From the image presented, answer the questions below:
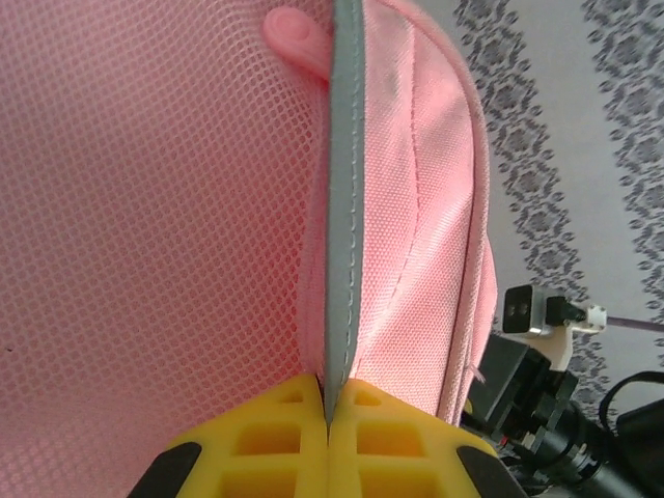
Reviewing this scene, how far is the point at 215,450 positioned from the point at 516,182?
1.963 ft

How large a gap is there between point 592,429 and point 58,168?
357 millimetres

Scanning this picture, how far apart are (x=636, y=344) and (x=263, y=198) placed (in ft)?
2.204

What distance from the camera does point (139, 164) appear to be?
4.25 inches

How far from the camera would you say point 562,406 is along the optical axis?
0.269 m

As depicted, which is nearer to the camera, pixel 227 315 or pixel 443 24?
pixel 227 315

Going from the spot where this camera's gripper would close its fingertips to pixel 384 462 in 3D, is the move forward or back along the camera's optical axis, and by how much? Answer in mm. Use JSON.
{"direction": "back", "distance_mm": 34}

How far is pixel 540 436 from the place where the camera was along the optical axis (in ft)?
0.875

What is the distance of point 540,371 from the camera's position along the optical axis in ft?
0.900

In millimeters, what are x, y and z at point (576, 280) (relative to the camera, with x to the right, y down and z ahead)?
(362, 41, 583)

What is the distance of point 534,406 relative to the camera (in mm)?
266

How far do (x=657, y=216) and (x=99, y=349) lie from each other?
63.1 cm

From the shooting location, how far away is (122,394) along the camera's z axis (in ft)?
0.348

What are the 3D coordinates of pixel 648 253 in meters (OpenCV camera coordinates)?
(0.425, 0.002, 0.529)

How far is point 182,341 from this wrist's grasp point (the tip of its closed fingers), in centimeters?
4.5

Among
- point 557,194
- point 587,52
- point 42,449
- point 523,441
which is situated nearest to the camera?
point 42,449

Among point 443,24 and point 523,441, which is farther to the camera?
point 443,24

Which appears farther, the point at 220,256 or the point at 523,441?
the point at 523,441

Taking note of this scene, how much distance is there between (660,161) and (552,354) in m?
0.346

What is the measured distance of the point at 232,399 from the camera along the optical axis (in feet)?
0.358

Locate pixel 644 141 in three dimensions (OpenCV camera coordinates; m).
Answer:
(0.387, -0.134, 0.488)

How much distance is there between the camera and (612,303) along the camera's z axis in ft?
1.879

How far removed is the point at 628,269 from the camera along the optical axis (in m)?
0.547

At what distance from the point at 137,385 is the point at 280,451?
0.178ft

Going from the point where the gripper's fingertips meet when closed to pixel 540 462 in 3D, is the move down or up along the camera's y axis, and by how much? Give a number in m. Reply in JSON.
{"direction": "down", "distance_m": 0.116}

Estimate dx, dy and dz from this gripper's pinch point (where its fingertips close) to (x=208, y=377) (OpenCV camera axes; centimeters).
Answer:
(-3.3, 0.0, 1.7)

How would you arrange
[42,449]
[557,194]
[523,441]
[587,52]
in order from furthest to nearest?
[557,194]
[587,52]
[523,441]
[42,449]
